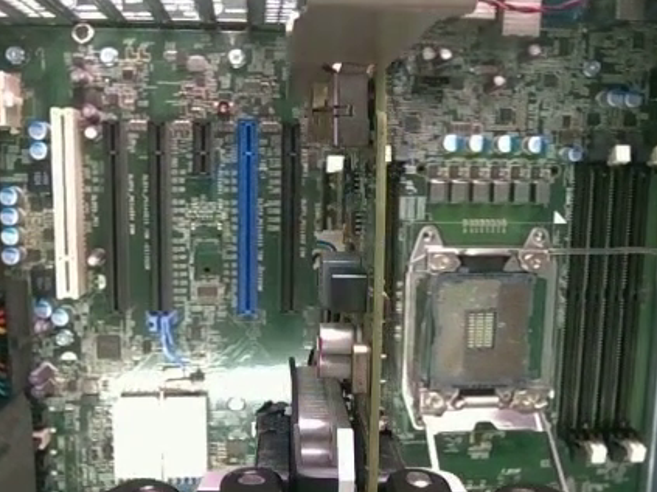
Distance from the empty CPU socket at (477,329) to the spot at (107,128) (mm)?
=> 201
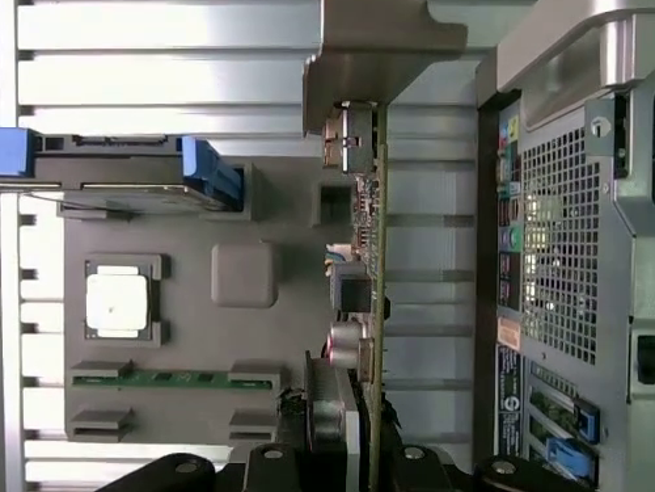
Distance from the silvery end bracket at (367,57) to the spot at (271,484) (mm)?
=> 80
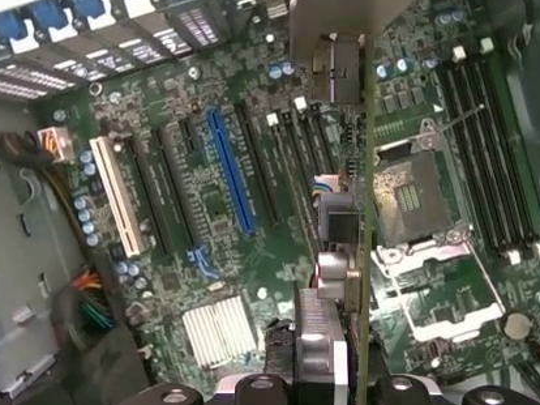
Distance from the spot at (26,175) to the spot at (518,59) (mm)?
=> 330
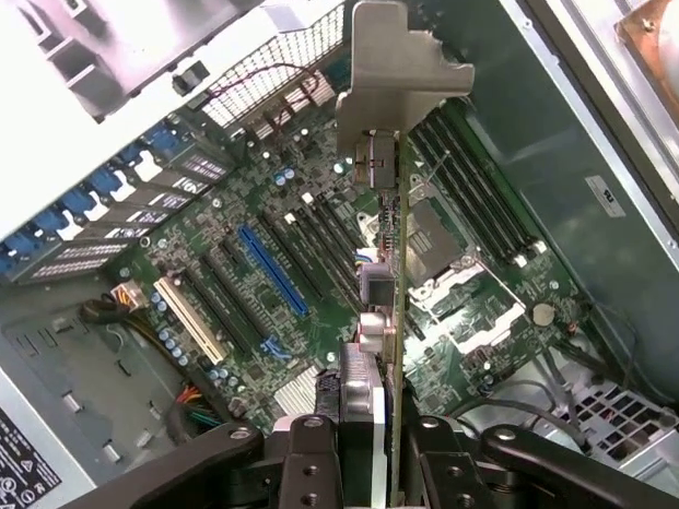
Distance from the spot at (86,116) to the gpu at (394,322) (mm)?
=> 375
